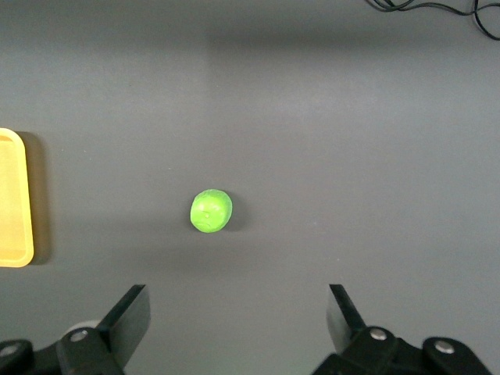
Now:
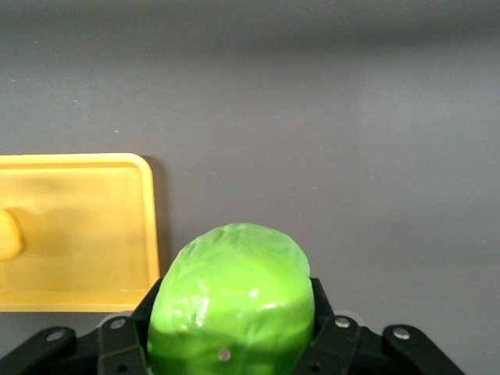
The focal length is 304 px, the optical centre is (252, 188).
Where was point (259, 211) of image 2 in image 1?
[123, 187]
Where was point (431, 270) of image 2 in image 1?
[271, 248]
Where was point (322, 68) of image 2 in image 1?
[175, 65]
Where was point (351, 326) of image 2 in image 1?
on the gripper
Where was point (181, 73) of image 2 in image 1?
[55, 63]
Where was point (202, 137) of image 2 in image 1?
[74, 119]
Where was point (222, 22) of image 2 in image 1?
[89, 19]
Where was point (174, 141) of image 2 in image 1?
[50, 121]
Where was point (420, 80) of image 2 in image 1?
[260, 80]
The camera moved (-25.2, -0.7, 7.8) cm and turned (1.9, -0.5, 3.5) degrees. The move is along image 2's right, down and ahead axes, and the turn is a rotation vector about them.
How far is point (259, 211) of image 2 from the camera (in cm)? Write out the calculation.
Match in image 1: (123, 187)
Lens distortion: small
Without the rotation = (123, 187) rotated by (-1.9, 0.5, -3.5) degrees = (126, 205)
Disparity in x = 126 − 259 = -133 px
Pixels from centre = 126 − 252 = -126 px
Depth = (focal length × move right − pixels from centre × move ahead) / disparity = (304 × (-25.2) − (-126) × 7.8) / (-133) = (-7660.8 − (-982.8)) / (-133) = -6678 / (-133) = 50.2 cm
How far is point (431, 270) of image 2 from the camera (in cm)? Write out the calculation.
Match in image 1: (271, 248)
Lens distortion: small
Without the rotation = (271, 248) rotated by (-1.9, 0.5, -3.5) degrees = (278, 257)
Disparity in x = 278 − 431 = -153 px
Pixels from centre = 278 − 252 = 26 px
Depth = (focal length × move right − pixels from centre × move ahead) / disparity = (304 × (-25.2) − 26 × 7.8) / (-153) = (-7660.8 − 202.8) / (-153) = -7863.6 / (-153) = 51.4 cm
